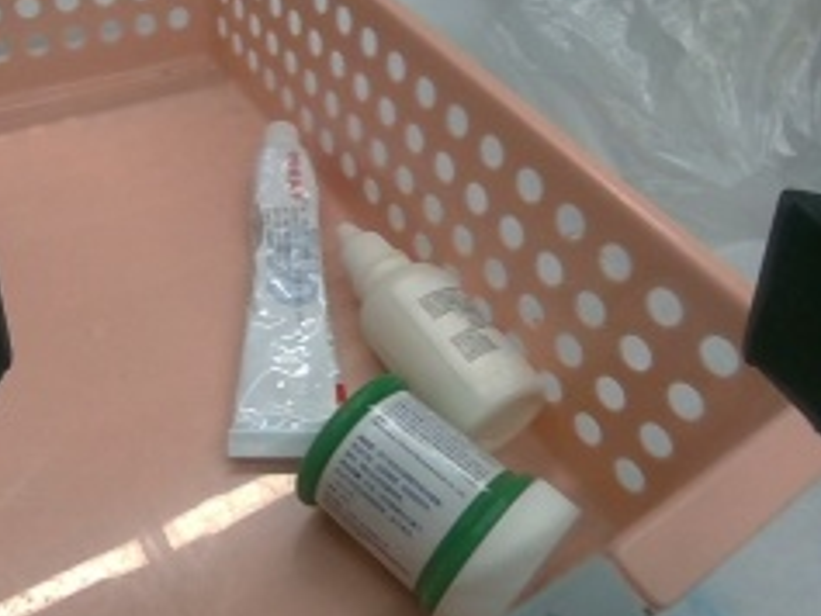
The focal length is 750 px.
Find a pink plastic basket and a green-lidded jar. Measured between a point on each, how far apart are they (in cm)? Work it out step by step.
Pink plastic basket: pixel (71, 88), depth ≈ 30.7 cm
Green-lidded jar: pixel (455, 517), depth ≈ 15.7 cm
Difference across the image ≈ 18.3 cm
Depth difference = 30.7 − 15.7 = 15.0 cm
Total distance = √(difference across the image² + depth difference²) = √(18.3² + 15.0²) = 23.7 cm
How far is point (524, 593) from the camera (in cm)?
16.0
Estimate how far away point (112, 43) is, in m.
0.31
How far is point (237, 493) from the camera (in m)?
0.20
